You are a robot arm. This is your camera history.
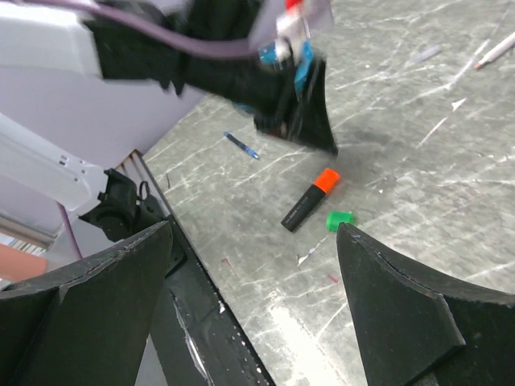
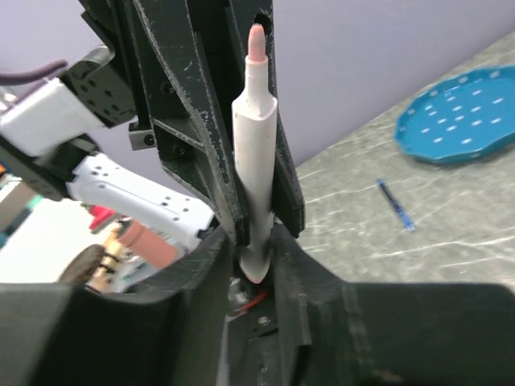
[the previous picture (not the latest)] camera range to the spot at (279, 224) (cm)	46.5
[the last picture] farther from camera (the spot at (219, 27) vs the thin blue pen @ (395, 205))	thin blue pen @ (395, 205)
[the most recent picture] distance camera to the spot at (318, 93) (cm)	64.1
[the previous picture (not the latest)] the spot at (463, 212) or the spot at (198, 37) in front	spot at (198, 37)
